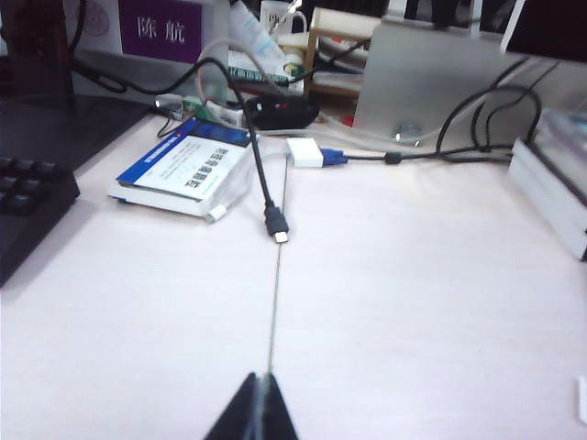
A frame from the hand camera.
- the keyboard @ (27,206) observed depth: 13.6 in
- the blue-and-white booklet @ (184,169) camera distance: 17.8 in
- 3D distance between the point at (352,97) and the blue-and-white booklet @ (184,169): 13.8 in
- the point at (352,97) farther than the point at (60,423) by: 17.8 in
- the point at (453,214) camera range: 19.5 in
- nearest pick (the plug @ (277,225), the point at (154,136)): the plug @ (277,225)
